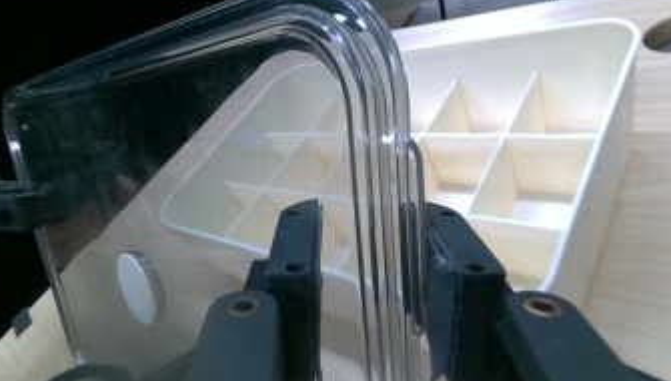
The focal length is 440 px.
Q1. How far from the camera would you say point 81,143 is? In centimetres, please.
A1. 24.4

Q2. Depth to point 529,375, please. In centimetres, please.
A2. 5.9

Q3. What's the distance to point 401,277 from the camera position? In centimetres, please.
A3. 9.2

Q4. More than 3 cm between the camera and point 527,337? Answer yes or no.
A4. Yes.

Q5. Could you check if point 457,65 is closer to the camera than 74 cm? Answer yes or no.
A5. Yes.

